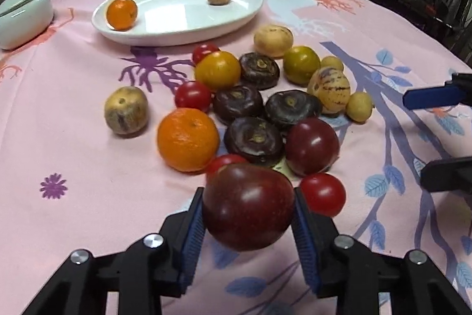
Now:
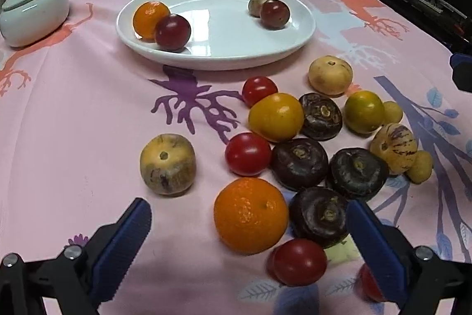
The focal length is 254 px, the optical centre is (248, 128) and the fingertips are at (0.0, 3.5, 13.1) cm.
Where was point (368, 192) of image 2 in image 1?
[300, 121]
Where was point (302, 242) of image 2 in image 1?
[230, 156]
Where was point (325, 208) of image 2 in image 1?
[254, 133]
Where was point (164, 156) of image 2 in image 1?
[122, 101]
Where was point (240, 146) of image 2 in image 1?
[184, 90]
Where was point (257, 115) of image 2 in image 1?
[200, 71]
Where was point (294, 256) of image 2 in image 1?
[222, 165]
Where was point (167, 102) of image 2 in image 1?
[131, 70]
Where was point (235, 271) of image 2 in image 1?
[176, 191]
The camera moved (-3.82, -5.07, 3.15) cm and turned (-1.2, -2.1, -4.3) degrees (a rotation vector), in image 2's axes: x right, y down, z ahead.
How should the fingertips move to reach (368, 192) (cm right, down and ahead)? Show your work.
In image 1: (300, 121)
Lens distortion: too large to triangulate
Estimated depth ≈ 16.0 cm
Right of the camera ≈ 8.4 cm
Down from the camera ≈ 4.4 cm
Offset = (right, down, depth) - fingertips = (8.4, 4.4, 16.0) - (0.0, 3.5, 13.1) = (8.4, 0.9, 2.9) cm
Between the fingers? no
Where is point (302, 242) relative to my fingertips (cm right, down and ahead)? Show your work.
In image 1: (230, 156)
Lens distortion: too large to triangulate
Estimated depth ≈ 13.0 cm
Right of the camera ≈ 3.0 cm
Down from the camera ≈ 6.3 cm
Offset = (right, down, depth) - fingertips = (3.0, 6.3, 13.0) - (0.0, 3.5, 13.1) = (3.0, 2.8, -0.1) cm
Between the fingers? no
